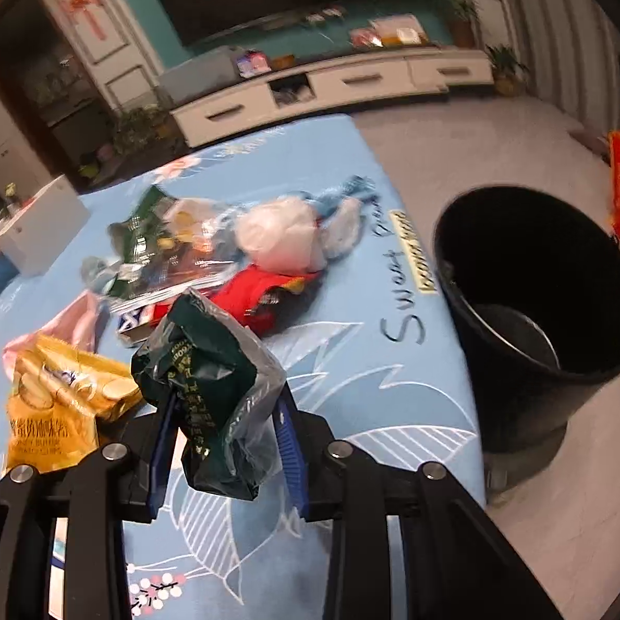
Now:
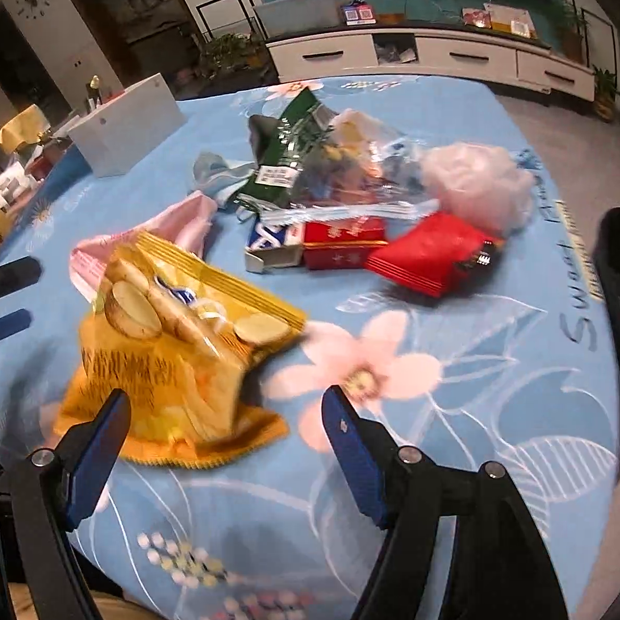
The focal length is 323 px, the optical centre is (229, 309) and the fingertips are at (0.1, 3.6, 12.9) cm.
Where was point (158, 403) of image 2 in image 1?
[64, 450]
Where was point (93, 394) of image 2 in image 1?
[22, 449]
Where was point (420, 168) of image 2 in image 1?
[235, 235]
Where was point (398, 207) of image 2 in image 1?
[210, 278]
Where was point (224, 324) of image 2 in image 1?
[96, 389]
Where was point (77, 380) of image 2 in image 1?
[10, 441]
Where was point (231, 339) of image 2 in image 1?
[101, 399]
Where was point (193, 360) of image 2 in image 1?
[72, 417]
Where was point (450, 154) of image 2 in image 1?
[247, 220]
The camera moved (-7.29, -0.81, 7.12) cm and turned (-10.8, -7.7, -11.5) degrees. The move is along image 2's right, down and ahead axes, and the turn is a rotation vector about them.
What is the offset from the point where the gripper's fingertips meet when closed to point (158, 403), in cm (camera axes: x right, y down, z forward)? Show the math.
Same point in image 1: (64, 450)
Lens distortion: too large to triangulate
Depth by eye ≈ 16.1 cm
Right of the camera ≈ -3.7 cm
Down from the camera ≈ 4.9 cm
From the fingertips = (right, down, depth) - fingertips = (-3.7, 4.9, 16.1) - (0.1, 3.6, 12.9) = (-3.8, 1.3, 3.2) cm
If I closed now, would that point be between the fingertips? no
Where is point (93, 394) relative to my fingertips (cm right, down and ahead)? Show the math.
Same point in image 1: (22, 449)
Lens distortion: too large to triangulate
Depth by eye ≈ 14.9 cm
Right of the camera ≈ -6.9 cm
Down from the camera ≈ 4.3 cm
From the fingertips = (right, down, depth) - fingertips = (-6.9, 4.3, 14.9) - (0.1, 3.6, 12.9) = (-7.0, 0.7, 2.0) cm
If I closed now, would that point be between the fingertips? no
